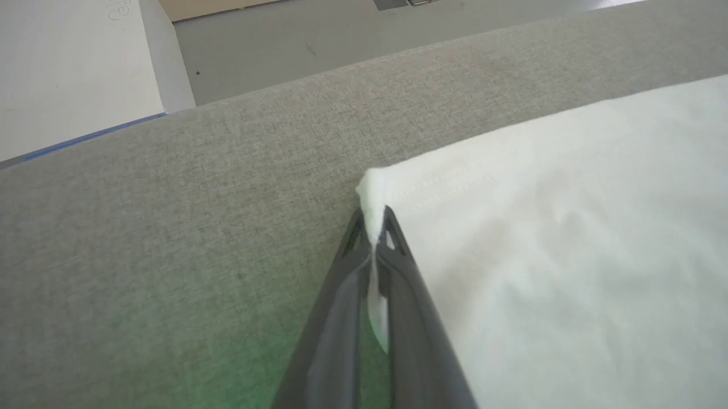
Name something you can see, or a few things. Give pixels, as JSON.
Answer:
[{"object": "white garment", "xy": [569, 255]}]

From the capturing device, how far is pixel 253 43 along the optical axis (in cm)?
54.1

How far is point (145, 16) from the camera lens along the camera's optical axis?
374 mm

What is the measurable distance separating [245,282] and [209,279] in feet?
0.039

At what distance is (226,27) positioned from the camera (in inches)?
21.33

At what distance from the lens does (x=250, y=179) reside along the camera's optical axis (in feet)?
0.348

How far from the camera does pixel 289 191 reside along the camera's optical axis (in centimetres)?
10.5

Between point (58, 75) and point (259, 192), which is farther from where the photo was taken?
point (58, 75)

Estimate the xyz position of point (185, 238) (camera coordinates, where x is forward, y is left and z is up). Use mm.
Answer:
(95, 61, -15)

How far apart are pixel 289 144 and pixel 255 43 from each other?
539 millimetres

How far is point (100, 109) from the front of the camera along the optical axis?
0.322 m

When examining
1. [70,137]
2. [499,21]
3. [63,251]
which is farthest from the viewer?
[499,21]

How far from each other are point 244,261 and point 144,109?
1.122 feet

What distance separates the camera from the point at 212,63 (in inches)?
20.64

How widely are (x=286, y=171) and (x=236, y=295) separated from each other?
4.7 centimetres

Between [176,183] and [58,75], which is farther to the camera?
[58,75]

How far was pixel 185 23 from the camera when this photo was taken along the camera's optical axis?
545mm

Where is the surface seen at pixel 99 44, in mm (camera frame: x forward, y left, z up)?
(342, 337, 194)
